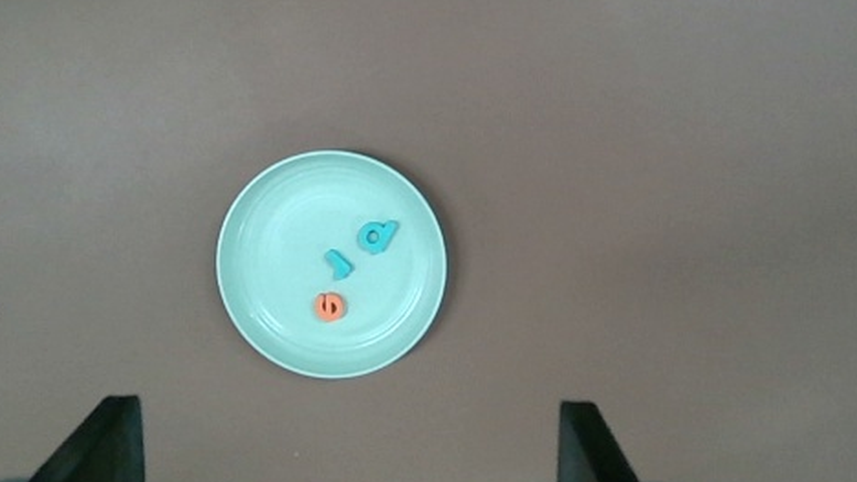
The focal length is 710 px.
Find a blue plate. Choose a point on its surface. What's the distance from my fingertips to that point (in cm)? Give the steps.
Where the fingertips would meet: at (356, 417), depth ≈ 16.4 cm
Blue plate: at (308, 206), depth ≈ 62.4 cm
Ahead = object depth - fingertip depth = 62.4 - 16.4 = 46.0 cm
Right of the fingertips ≈ -7.3 cm
Down from the fingertips ≈ -1.8 cm
Straight-line distance = √(ahead² + right² + down²) = √(46.0² + (-7.3)² + (-1.8)²) = 46.6 cm
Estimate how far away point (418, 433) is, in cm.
64.0
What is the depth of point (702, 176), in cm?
60.6
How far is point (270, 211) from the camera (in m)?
0.62
